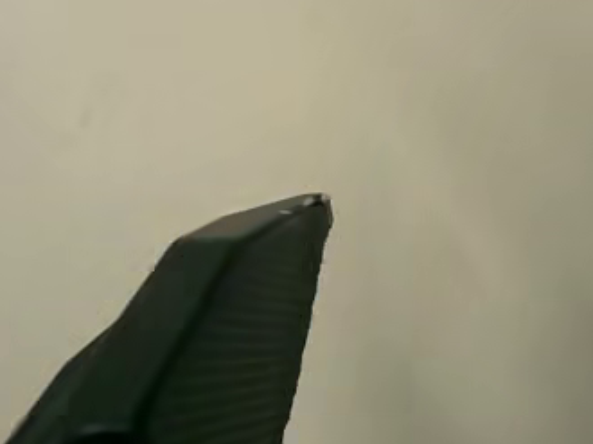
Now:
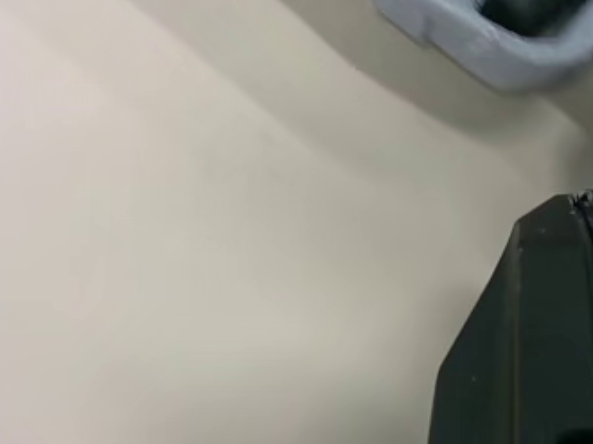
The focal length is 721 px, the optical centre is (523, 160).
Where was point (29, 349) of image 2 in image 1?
out of view
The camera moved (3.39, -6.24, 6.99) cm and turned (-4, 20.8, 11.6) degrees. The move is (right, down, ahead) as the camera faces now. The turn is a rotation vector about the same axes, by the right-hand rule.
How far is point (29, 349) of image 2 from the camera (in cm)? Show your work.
In image 1: out of view, so can't triangulate
Depth ≈ 10.1 cm
